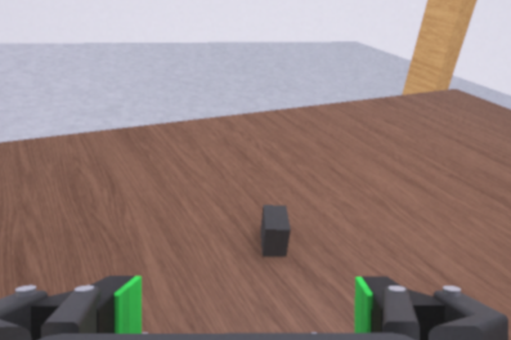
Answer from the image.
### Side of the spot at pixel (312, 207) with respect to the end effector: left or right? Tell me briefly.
Pretty sure it's right.

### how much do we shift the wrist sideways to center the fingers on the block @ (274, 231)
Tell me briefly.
Looks like 0.004 meters right.

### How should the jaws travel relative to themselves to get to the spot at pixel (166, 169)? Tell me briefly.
It needs 0.137 meters left, 0.036 meters up and 0.382 meters forward.

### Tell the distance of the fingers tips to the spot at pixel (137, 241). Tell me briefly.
I estimate 0.288 meters.

